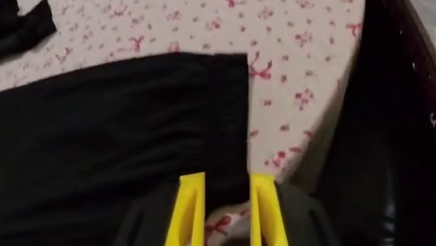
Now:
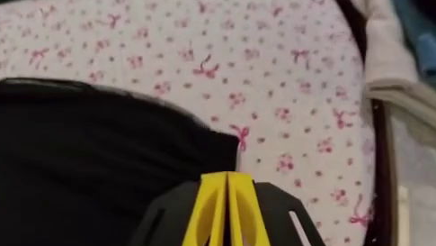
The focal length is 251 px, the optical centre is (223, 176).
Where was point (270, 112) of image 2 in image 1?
out of view
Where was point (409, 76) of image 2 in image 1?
out of view
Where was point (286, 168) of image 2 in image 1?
out of view
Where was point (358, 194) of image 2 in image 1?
out of view
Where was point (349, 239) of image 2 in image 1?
out of view
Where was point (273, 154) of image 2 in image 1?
out of view
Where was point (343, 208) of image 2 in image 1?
out of view
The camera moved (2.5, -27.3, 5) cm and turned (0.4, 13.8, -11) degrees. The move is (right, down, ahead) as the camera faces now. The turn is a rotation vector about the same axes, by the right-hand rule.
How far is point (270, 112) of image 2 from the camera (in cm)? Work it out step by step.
Match in image 1: out of view, so can't triangulate
Depth ~ 23.6 cm
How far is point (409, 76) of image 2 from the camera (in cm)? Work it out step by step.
Match in image 1: out of view, so can't triangulate
Depth ~ 19.1 cm
